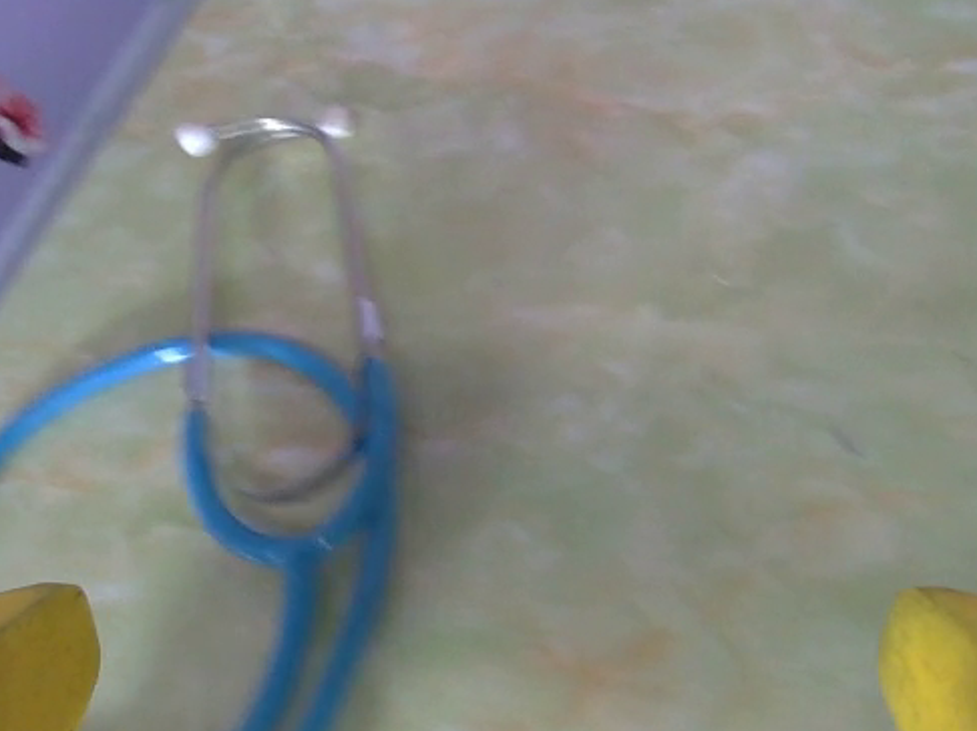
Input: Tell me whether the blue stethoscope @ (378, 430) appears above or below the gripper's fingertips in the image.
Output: Above.
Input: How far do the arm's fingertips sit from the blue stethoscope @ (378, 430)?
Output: 14.3cm.
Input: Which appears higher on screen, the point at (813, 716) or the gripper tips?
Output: The gripper tips.
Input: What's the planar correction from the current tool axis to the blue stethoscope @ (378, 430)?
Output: 3.3cm left; 6.8cm down.
